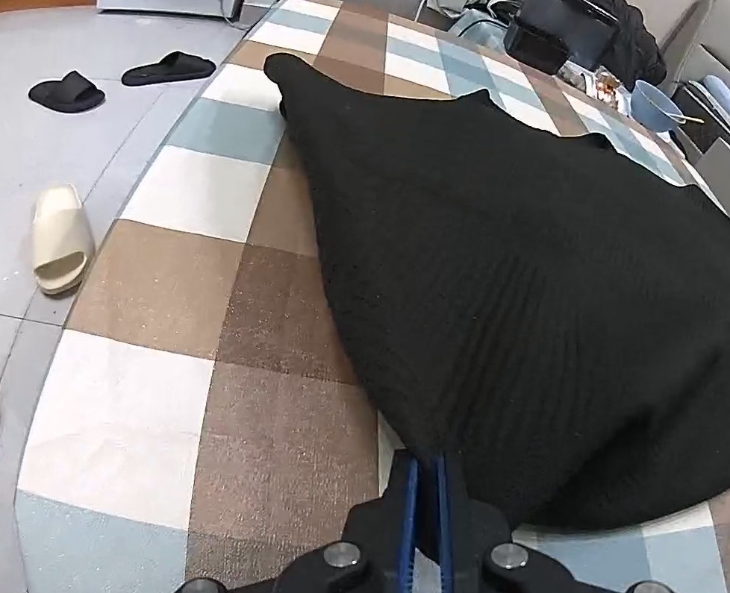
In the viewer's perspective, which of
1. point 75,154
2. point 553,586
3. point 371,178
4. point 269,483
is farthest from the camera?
point 75,154

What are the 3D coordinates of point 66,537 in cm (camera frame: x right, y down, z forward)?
(-10.3, 7.4, 11.2)

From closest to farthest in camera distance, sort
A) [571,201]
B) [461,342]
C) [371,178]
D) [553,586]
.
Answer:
[553,586]
[461,342]
[371,178]
[571,201]

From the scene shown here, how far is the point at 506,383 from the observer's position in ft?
0.583

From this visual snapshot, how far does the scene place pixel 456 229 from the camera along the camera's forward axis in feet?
0.765

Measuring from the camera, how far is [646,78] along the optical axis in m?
1.474

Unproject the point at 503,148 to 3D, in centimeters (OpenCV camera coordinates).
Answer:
(10.2, -11.5, 32.6)

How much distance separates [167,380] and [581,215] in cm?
28.1

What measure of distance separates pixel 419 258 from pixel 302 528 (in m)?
0.128

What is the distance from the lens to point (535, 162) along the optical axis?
1.080 feet

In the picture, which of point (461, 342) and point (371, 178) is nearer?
point (461, 342)

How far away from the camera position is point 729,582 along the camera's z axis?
0.513ft

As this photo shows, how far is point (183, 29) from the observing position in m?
1.506

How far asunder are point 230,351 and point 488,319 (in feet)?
0.366

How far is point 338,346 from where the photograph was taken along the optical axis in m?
0.195

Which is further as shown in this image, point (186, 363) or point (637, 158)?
point (637, 158)

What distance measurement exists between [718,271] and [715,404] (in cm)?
19.3

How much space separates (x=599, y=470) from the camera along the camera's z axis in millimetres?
170

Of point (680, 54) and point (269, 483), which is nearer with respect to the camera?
point (269, 483)

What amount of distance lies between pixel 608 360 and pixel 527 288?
2.18 inches

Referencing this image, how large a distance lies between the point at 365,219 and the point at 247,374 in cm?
9.1

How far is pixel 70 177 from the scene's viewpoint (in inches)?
34.80

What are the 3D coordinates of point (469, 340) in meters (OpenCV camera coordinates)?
(0.044, 0.018, 0.187)
